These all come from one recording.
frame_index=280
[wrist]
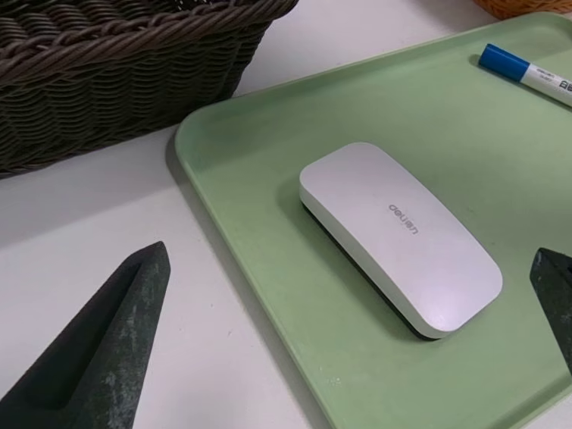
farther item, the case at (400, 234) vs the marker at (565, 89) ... The marker
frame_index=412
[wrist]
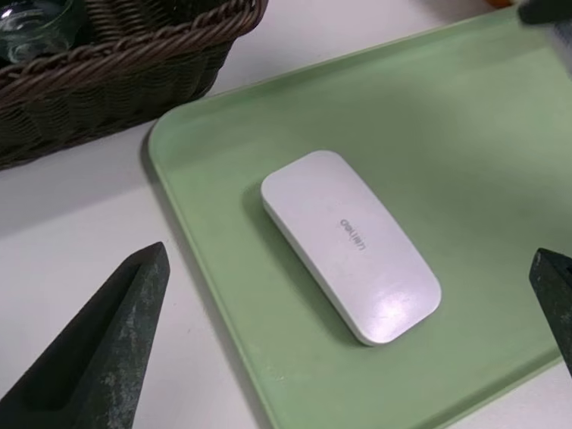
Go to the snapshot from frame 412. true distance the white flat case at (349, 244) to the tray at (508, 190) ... 5.8 in
